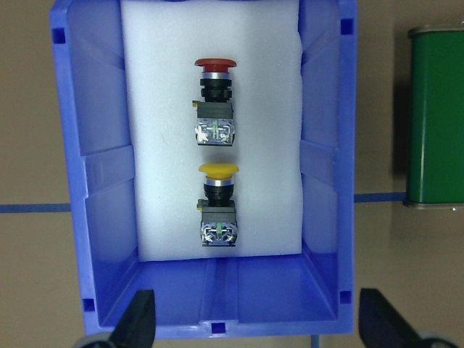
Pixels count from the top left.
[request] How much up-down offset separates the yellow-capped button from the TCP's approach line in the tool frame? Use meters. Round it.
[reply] up 0.04m
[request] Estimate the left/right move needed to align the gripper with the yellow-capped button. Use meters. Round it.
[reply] left 0.03m
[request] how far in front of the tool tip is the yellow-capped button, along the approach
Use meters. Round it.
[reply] 0.16m
